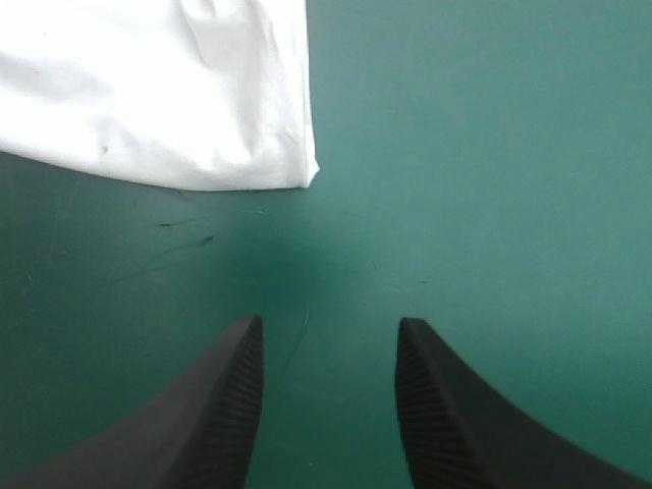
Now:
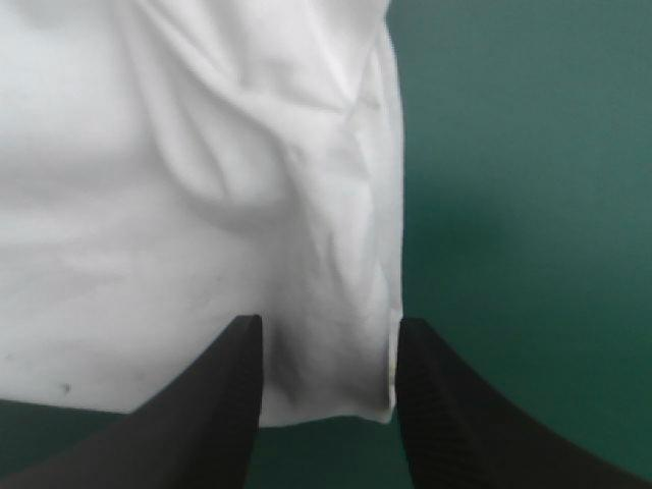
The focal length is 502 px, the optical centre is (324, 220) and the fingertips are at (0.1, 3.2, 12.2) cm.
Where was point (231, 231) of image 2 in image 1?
[215, 67]
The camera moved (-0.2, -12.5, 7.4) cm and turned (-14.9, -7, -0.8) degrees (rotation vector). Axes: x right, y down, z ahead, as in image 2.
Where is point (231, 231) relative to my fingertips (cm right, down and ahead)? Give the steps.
Same point in image 1: (215, 67)
Lens distortion: small
With the camera's turn undone = (215, 67) rotated by (14.9, 7, 0.8) degrees = (272, -88)
Parallax in y = -88 - 231 = -319 px
Pixels from centre = -88 - 220 = -308 px
Depth = (focal length · move down - pixels from centre · move ahead) / parallax = (502 · (-12.5) - (-308) · 7.4) / (-319) = (-6275 - (-2279.2)) / (-319) = -3995.8 / (-319) = 12.5 cm
Right of the camera = (x - centre x) · depth / focal length = (231 - 324) · 12.5 / 502 = -2.3 cm
Down from the camera = (y - centre y) · depth / focal length = (231 - 220) · 12.5 / 502 = 0.3 cm
From the fingertips = (right, down, depth) - fingertips = (-2.3, 0.3, 12.5) - (0.1, 3.2, 12.2) = (-2.4, -2.9, 0.3) cm
Would the fingertips close on that exact spot? no
